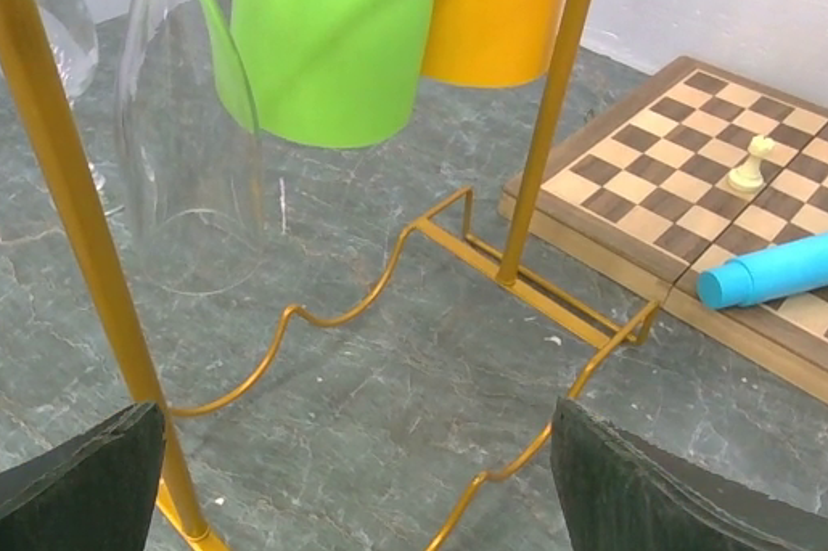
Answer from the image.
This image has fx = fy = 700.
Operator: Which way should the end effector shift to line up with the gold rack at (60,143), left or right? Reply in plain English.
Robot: For the gold rack, it's left.
